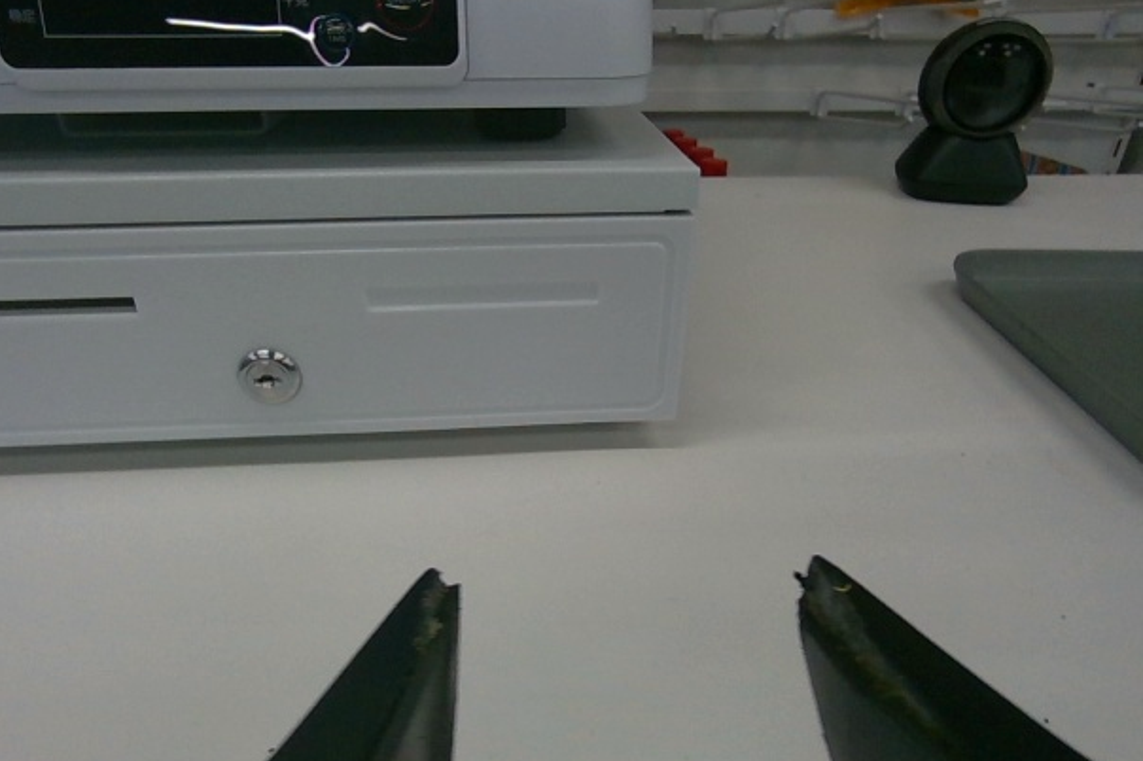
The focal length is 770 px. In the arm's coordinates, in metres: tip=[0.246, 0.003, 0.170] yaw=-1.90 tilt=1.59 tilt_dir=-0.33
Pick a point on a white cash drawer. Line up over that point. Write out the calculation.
White cash drawer: at (313, 328)
Where the gripper would land: below the picture
Gap right in the picture ≈ -0.090 m
Gap up in the picture ≈ 0.174 m
Picture right, in the arm's axes = (cos(yaw), sin(yaw)) = (cos(-1.90), sin(-1.90)) = (-0.323, -0.946)
Picture up, in the arm's axes = (-sin(yaw), cos(yaw)) = (0.946, -0.323)
Move = gap right × picture right + gap up × picture up = -0.090 × (-0.323, -0.946) + 0.174 × (0.946, -0.323) = (0.194, 0.029) m
New position = tip + move = (0.246, 0.003) + (0.194, 0.029) = (0.440, 0.032) m
Length of the move = √(0.194² + 0.029²) = 0.196 m
Lined up to begin with (within 0.02 m)? 0.196 ≥ 0.02, so no
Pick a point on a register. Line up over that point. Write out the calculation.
Register: at (294, 27)
Where the gripper would land: below the picture
Gap right in the picture ≈ -0.085 m
Gap up in the picture ≈ 0.182 m
Picture right, in the arm's axes = (cos(yaw), sin(yaw)) = (cos(-1.90), sin(-1.90)) = (-0.323, -0.946)
Picture up, in the arm's axes = (-sin(yaw), cos(yaw)) = (0.946, -0.323)
Move = gap right × picture right + gap up × picture up = -0.085 × (-0.323, -0.946) + 0.182 × (0.946, -0.323) = (0.200, 0.022) m
New position = tip + move = (0.246, 0.003) + (0.200, 0.022) = (0.446, 0.025) m
Length of the move = √(0.200² + 0.022²) = 0.201 m
Lined up to begin with (within 0.02 m)? 0.201 ≥ 0.02, so no
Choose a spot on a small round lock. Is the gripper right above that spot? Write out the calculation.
Small round lock: at (269, 375)
Where the gripper would land: below the picture
Gap right in the picture ≈ -0.108 m
Gap up in the picture ≈ 0.170 m
Picture right, in the arm's axes = (cos(yaw), sin(yaw)) = (cos(-1.90), sin(-1.90)) = (-0.323, -0.946)
Picture up, in the arm's axes = (-sin(yaw), cos(yaw)) = (0.946, -0.323)
Move = gap right × picture right + gap up × picture up = -0.108 × (-0.323, -0.946) + 0.170 × (0.946, -0.323) = (0.196, 0.047) m
New position = tip + move = (0.246, 0.003) + (0.196, 0.047) = (0.442, 0.050) m
Length of the move = √(0.196² + 0.047²) = 0.202 m
Lined up (within 0.02 m)? 0.202 ≥ 0.02, so no
